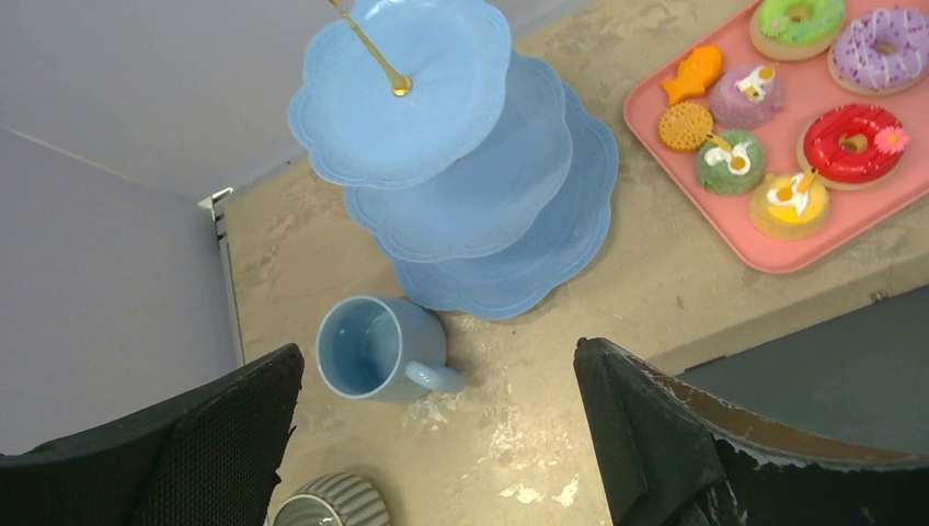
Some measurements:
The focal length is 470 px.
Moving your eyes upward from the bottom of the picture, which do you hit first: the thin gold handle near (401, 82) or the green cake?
the green cake

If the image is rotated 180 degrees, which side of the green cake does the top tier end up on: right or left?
right

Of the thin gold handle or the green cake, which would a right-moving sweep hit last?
the green cake

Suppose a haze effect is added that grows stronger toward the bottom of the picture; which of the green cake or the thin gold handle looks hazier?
the green cake

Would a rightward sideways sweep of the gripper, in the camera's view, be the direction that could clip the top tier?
no

